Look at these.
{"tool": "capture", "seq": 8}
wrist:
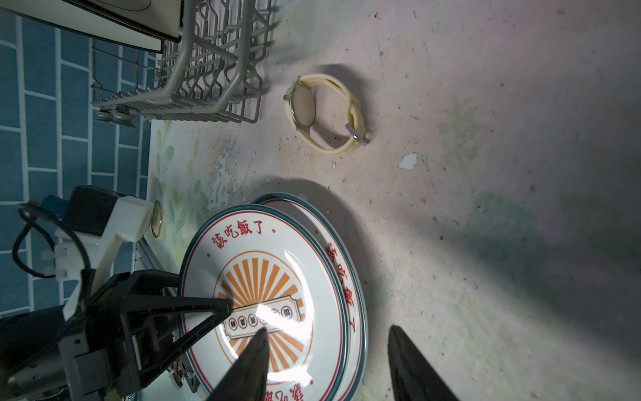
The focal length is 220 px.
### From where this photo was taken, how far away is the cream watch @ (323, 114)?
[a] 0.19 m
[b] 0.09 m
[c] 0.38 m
a

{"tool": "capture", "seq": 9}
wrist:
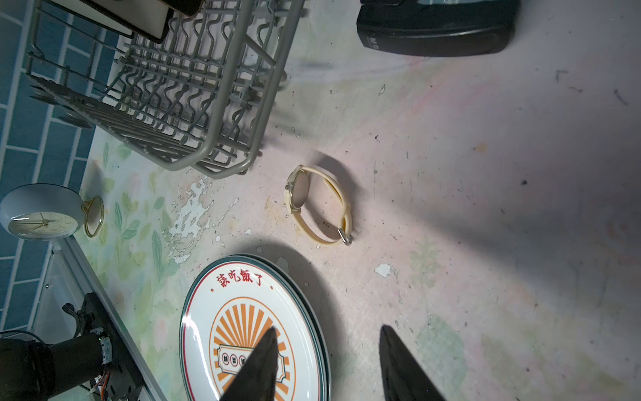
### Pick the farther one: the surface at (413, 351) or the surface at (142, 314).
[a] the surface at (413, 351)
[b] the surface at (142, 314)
b

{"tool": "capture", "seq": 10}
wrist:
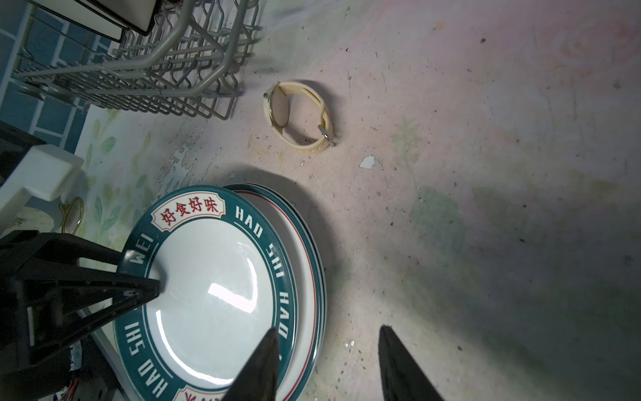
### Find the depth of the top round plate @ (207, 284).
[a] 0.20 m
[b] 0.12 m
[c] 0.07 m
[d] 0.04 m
a

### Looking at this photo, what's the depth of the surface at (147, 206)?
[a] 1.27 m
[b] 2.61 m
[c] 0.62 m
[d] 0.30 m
d

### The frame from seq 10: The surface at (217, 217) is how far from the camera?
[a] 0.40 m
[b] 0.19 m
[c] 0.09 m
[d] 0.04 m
b

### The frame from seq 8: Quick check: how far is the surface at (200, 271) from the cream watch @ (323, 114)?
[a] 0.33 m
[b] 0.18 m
b

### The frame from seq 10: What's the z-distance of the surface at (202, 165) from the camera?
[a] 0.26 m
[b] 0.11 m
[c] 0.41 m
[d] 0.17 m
a

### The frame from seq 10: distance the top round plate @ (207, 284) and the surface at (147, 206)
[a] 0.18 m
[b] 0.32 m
a

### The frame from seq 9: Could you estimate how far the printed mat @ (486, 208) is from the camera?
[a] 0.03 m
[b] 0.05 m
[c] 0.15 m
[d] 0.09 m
c

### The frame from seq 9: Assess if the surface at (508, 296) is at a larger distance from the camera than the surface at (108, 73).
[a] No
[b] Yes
a

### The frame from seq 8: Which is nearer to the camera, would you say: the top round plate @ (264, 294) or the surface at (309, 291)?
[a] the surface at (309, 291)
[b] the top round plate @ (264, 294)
a

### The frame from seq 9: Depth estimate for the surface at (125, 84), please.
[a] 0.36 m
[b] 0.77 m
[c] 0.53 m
a

